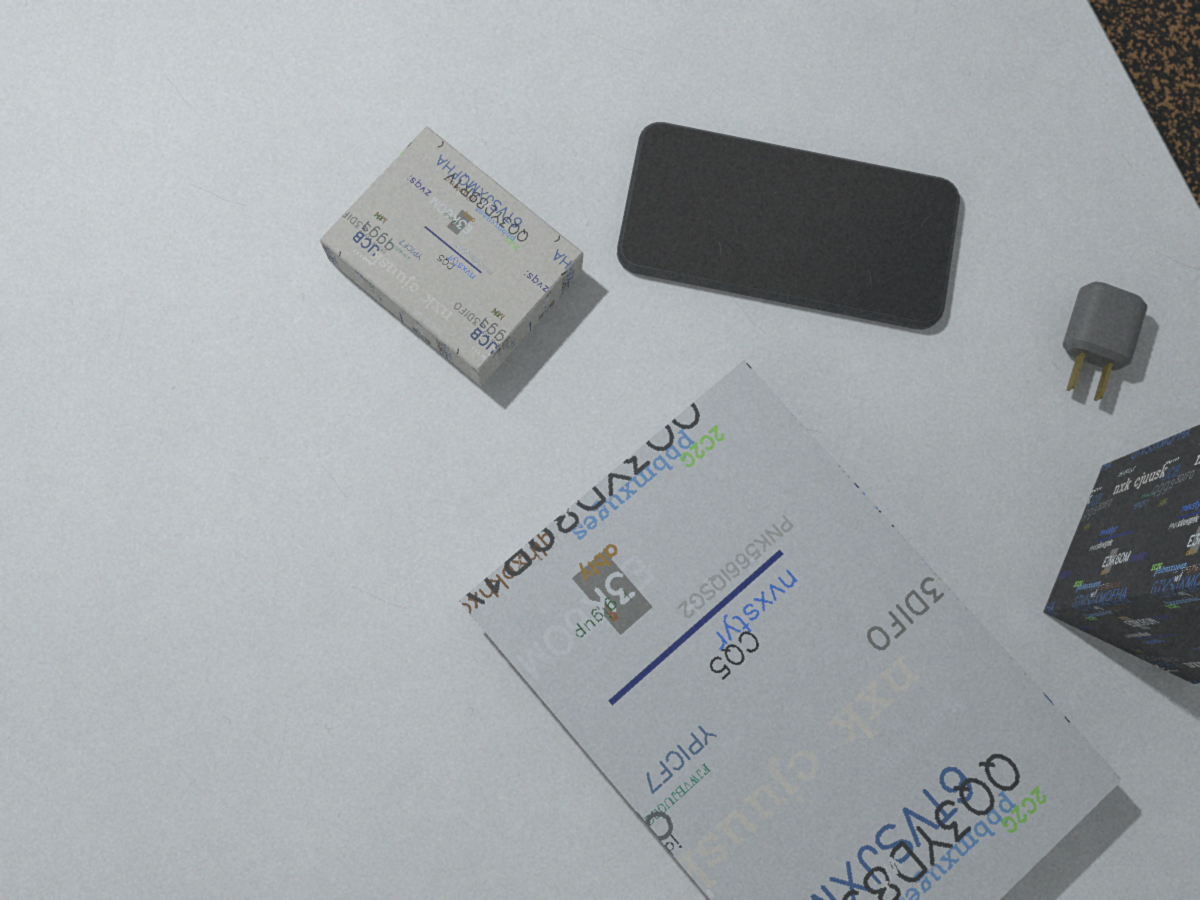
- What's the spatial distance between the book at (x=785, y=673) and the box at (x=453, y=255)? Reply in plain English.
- They're about 0.220m apart.
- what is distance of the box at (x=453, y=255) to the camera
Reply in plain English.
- It's about 0.542m away.
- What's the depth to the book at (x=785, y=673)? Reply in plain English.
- Maybe 0.518m.
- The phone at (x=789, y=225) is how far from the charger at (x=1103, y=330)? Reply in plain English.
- Somewhere around 0.143m.
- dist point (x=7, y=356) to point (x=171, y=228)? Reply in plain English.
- 0.088m or so.
